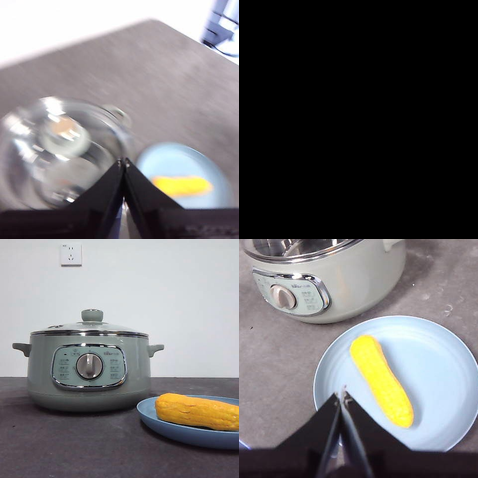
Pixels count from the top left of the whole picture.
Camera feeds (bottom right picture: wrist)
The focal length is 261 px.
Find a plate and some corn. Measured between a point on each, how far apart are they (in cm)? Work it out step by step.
Plate: at (441, 378), depth ~ 33.1 cm
Corn: at (381, 379), depth ~ 32.2 cm
Difference in the image plane ~ 7.6 cm
Depth difference = 33.1 - 32.2 = 0.9 cm
Straight-line distance = sqrt(difference in the image plane**2 + depth difference**2) = sqrt(7.6**2 + 0.9**2) = 7.7 cm
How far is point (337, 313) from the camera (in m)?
0.378
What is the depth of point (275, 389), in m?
0.382
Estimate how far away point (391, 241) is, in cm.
32.8
